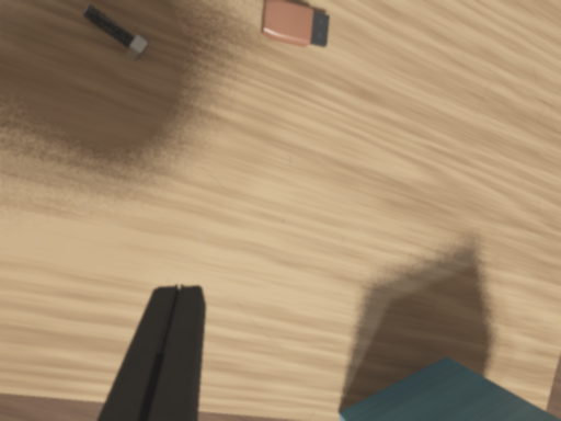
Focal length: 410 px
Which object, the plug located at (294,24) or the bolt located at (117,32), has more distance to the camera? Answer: The plug.
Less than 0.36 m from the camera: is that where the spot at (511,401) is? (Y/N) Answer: Y.
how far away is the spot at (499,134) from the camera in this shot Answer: 0.238 m.
